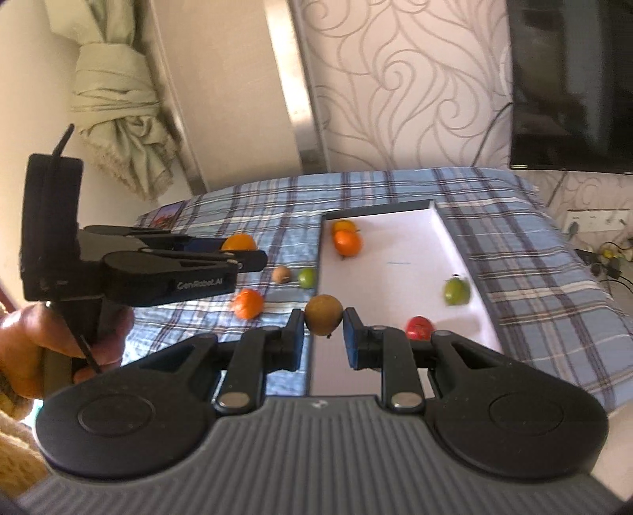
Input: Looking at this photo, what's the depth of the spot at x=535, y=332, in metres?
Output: 0.239m
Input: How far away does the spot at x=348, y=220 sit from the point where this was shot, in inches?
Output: 17.4in
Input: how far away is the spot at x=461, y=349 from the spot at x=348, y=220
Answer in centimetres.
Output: 37.1cm
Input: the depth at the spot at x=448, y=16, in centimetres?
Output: 46.1cm
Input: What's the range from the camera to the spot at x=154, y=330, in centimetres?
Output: 34.8cm
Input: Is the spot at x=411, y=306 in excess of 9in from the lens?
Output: yes
